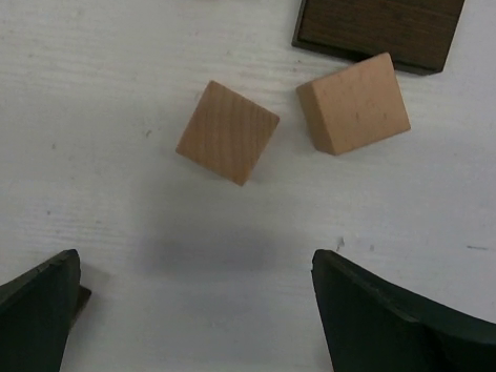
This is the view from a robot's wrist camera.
> Suppose this photo were printed on window glass so it reads correctly from indoors. Seen from indoors, is the small light tan cube at <353, 106> to the left or right of the light tan block at <229, 130>?
right
> Ranking the objects by how close they appear to the image's bottom edge, closest first, does the dark brown notched block at <357, 17> rank above the light tan block at <229, 130>?
no
> If a bug swapped left and right in a detector, which object would it wrongly call the right one, the light tan block at <229, 130> or the small light tan cube at <353, 106>?
the light tan block
> If someone accidentally deleted half the image and the dark brown notched block at <357, 17> vanished, which half went, left or right?
right
